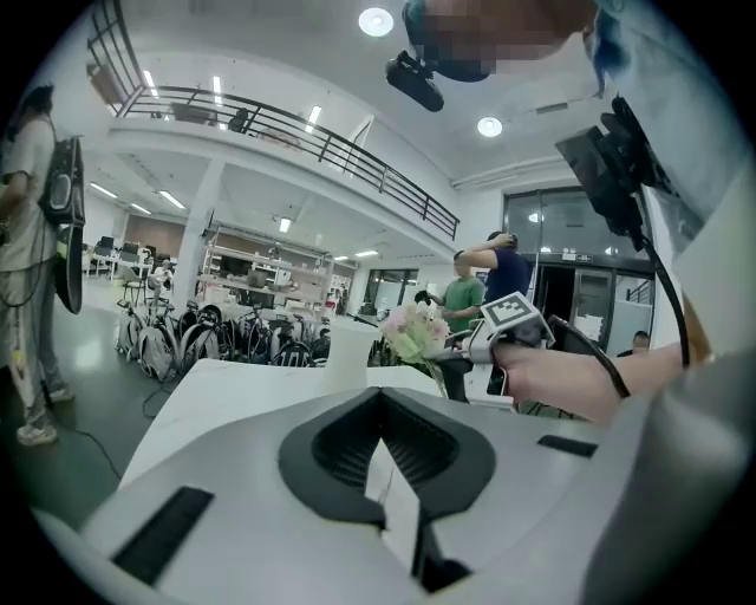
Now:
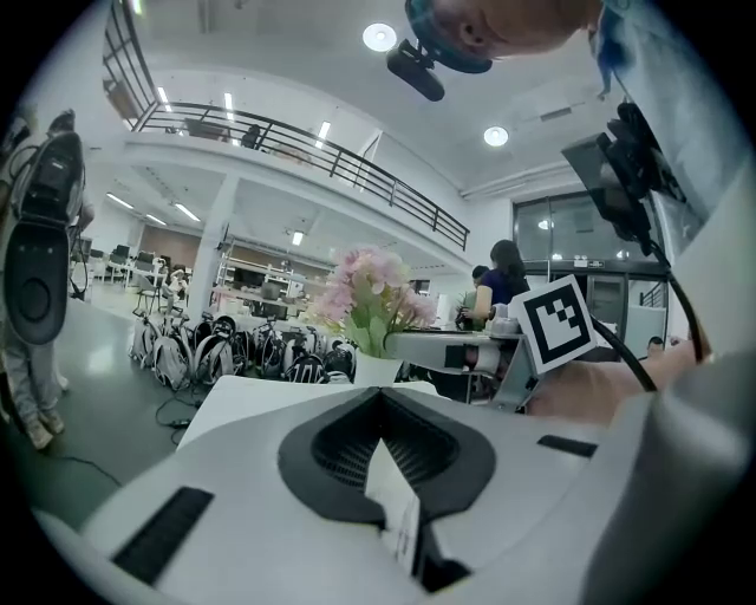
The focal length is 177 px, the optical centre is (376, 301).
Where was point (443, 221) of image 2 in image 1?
[433, 210]
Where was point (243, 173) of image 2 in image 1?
[230, 158]
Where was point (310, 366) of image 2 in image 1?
[296, 354]
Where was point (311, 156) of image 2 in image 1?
[300, 141]
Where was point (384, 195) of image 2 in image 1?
[374, 182]
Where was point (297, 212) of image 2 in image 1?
[284, 198]
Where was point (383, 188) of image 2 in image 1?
[373, 175]
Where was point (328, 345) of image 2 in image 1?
[316, 333]
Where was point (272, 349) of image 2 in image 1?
[258, 337]
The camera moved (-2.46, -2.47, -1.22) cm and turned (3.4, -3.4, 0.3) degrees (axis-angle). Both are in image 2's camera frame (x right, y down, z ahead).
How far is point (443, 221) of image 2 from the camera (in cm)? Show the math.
Match in image 1: (433, 210)
Lens distortion: too large to triangulate
Estimated depth ~ 404.0 cm
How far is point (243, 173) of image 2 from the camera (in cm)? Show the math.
Match in image 1: (230, 158)
Lens distortion: too large to triangulate
Estimated depth ~ 182.6 cm
